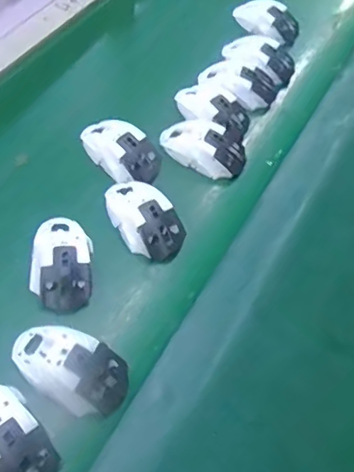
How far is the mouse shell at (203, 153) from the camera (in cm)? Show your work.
Opposite edges: (163, 130), (242, 169)
True span ≈ 11.7 cm
Span in the image = sqrt((242 - 163)^2 + (169 - 130)^2) = 88 px
Focal length ≈ 520 px
Depth = focal length * true span / span in the image = 520 * 11.7 / 88 = 69.1 cm
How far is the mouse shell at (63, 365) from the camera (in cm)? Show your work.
Opposite edges: (20, 334), (123, 402)
True span ≈ 12.0 cm
Span in the image = sqrt((123 - 20)^2 + (402 - 334)^2) = 123 px
Depth = focal length * true span / span in the image = 520 * 12.0 / 123 = 50.7 cm
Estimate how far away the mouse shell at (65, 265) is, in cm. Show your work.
Opposite edges: (62, 217), (59, 314)
True span ≈ 10.8 cm
Span in the image = sqrt((62 - 59)^2 + (314 - 217)^2) = 97 px
Depth = focal length * true span / span in the image = 520 * 10.8 / 97 = 57.9 cm
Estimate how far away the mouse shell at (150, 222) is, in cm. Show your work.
Opposite edges: (117, 184), (168, 262)
True span ≈ 11.1 cm
Span in the image = sqrt((168 - 117)^2 + (262 - 184)^2) = 93 px
Depth = focal length * true span / span in the image = 520 * 11.1 / 93 = 62.1 cm
